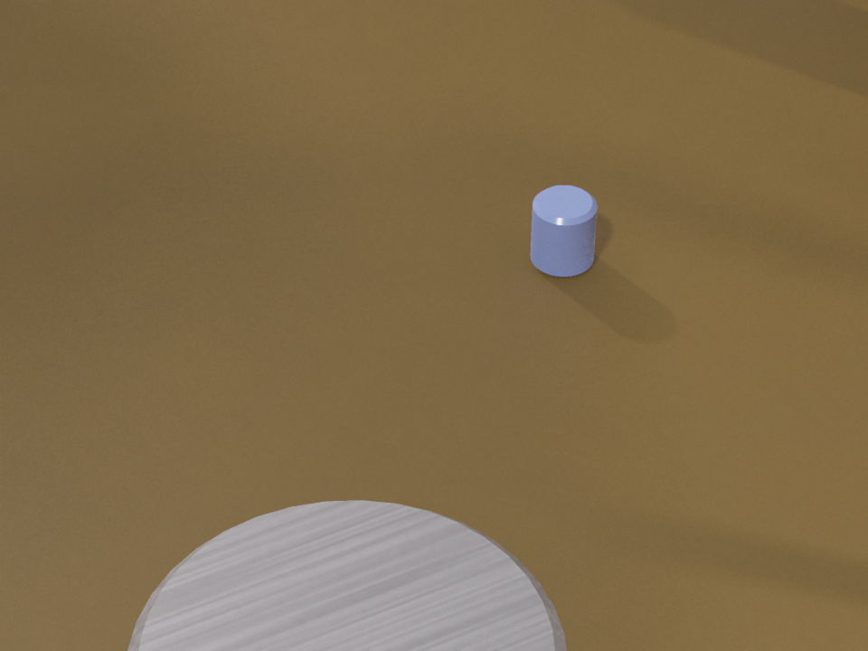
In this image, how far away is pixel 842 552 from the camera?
1.760 feet

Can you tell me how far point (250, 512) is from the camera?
1.792 feet

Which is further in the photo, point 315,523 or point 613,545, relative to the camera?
point 613,545

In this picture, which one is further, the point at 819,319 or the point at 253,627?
the point at 819,319

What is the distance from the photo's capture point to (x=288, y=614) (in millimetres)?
327

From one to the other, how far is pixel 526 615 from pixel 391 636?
2.1cm

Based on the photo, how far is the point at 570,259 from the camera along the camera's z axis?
0.612 meters

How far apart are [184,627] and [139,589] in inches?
8.05

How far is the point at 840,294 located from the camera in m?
0.613

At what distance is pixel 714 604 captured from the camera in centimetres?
52.3

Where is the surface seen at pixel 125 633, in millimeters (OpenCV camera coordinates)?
(-74, 73, 515)

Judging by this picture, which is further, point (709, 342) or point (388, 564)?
point (709, 342)

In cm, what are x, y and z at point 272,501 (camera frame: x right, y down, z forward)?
(-4.1, 4.5, 54.9)

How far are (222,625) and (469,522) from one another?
0.728 feet

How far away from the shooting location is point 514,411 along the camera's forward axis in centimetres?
57.5

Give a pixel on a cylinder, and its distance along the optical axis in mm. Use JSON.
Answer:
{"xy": [563, 231], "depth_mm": 605}

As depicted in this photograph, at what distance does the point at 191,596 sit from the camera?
0.330 metres

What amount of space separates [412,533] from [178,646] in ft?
0.137
